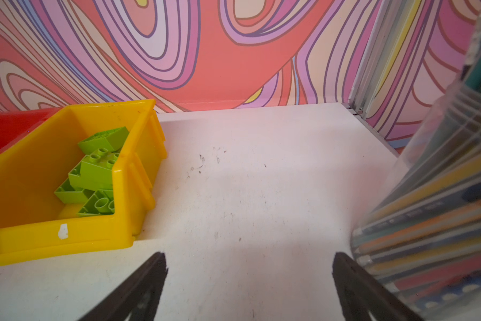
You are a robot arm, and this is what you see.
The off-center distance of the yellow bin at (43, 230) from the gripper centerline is 0.18 m to the left.
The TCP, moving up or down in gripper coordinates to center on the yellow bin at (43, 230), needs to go 0.03 m down.
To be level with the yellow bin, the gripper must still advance 0.05 m.
